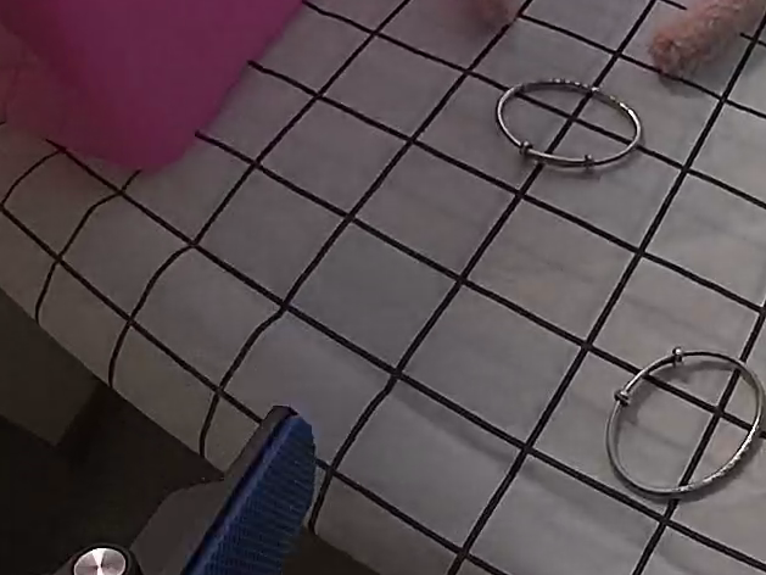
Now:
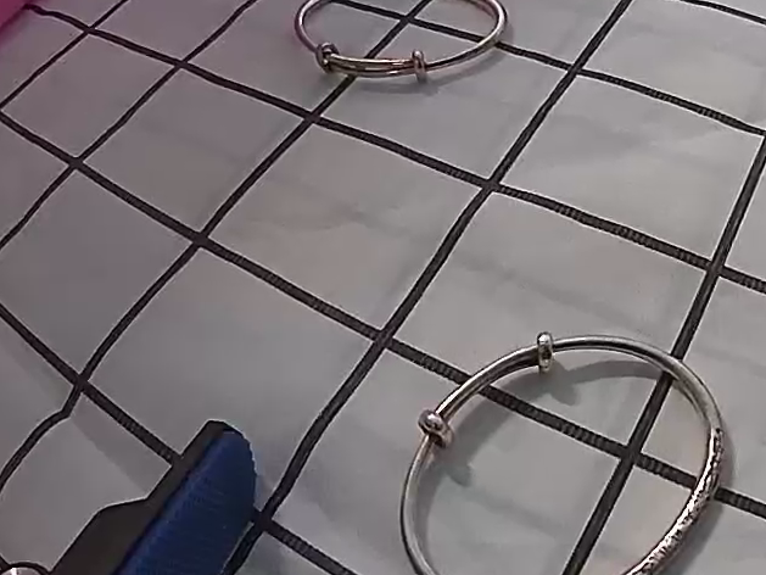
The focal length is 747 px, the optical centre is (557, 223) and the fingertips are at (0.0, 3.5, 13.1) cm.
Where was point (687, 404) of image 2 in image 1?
[748, 386]
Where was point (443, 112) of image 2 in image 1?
[605, 196]
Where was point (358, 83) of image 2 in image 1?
[547, 170]
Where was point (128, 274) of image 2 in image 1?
[416, 302]
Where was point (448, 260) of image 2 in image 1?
[619, 300]
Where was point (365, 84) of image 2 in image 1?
[552, 171]
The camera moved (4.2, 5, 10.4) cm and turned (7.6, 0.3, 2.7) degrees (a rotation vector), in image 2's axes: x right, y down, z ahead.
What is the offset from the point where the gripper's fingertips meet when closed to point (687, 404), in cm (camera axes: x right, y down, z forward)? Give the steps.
In image 1: (748, 386)
Lens distortion: small
With the camera's turn undone = (748, 386) rotated by (-7.6, -0.3, -2.7) degrees = (761, 484)
Shift in y = 484 - 404 = 80 px
Pixels from centre = 484 - 223 = 261 px
Depth = (focal length × move down - pixels from centre × move ahead) / shift = (747 × 5 - 261 × 10.4) / 80 = (3735 - 2714.4) / 80 = 1020.6 / 80 = 12.8 cm
Right of the camera = (x - centre x) × depth / focal length = (687 - 557) × 12.8 / 747 = 2.2 cm
Down from the camera = (y - centre y) × depth / focal length = (404 - 223) × 12.8 / 747 = 3.1 cm
Offset = (right, down, depth) - fingertips = (2.2, 3.1, 12.8) - (0.0, 3.5, 13.1) = (2.2, -0.4, -0.3) cm
Would the fingertips close on that exact spot? maybe
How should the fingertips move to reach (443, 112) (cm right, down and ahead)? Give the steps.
In image 1: (605, 196)
Lens distortion: small
With the camera's turn undone = (605, 196) rotated by (-7.6, -0.3, -2.7) degrees = (602, 293)
Shift in y = 293 - 112 = 181 px
Pixels from centre = 293 - 223 = 70 px
Depth = (focal length × move down - pixels from centre × move ahead) / shift = (747 × 5 - 70 × 10.4) / 181 = (3735 - 728) / 181 = 3007 / 181 = 16.6 cm
Right of the camera = (x - centre x) × depth / focal length = (443 - 557) × 16.6 / 747 = -2.5 cm
Down from the camera = (y - centre y) × depth / focal length = (112 - 223) × 16.6 / 747 = -2.5 cm
Offset = (right, down, depth) - fingertips = (-2.5, -2.5, 16.6) - (0.0, 3.5, 13.1) = (-2.5, -6.0, 3.5) cm
Would the fingertips close on that exact spot? no
